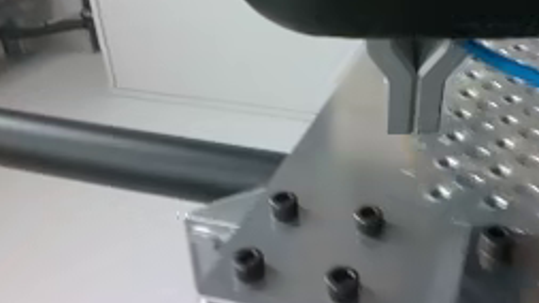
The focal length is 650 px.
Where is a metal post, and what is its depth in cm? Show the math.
Pixel: (118, 156)
Edge pixels: (87, 180), (96, 126)
Size in the image = √((96 - 87)² + (180 - 126)²) = 55 px
Actual size ≈ 2.7 cm
Depth = focal length · actual size / size in the image = 650 · 2.7 / 55 = 31.9 cm
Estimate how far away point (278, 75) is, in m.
1.589
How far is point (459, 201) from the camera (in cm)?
23.0
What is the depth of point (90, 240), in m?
1.252
